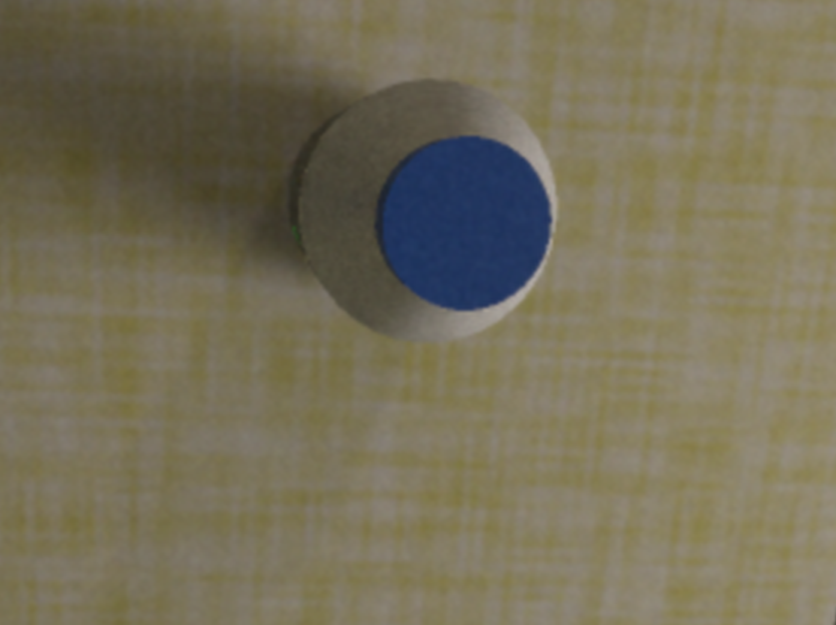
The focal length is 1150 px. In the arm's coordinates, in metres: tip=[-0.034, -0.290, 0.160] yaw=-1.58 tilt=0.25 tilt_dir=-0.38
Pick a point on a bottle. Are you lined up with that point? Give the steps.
Bottle: pixel (430, 212)
Where the gripper would land: (285, 299)
Error right in the image: about 0.022 m
Error up in the image: about 0.030 m
Image right, in the arm's axes = (cos(yaw), sin(yaw)) = (cos(-1.58), sin(-1.58)) = (-0.009, -1.000)
Image up, in the arm's axes = (-sin(yaw), cos(yaw)) = (1.000, -0.009)
Move = error right * image right + error up * image up = 0.022 * (-0.009, -1.000) + 0.030 * (1.000, -0.009) = (0.030, -0.022) m
New position = tip + move = (-0.034, -0.290) + (0.030, -0.022) = (-0.004, -0.312) m
Length of the move = sqrt(0.030^2 + (-0.022)^2) = 0.037 m
Lined up (within 0.02 m)? 0.037 >= 0.02, so no
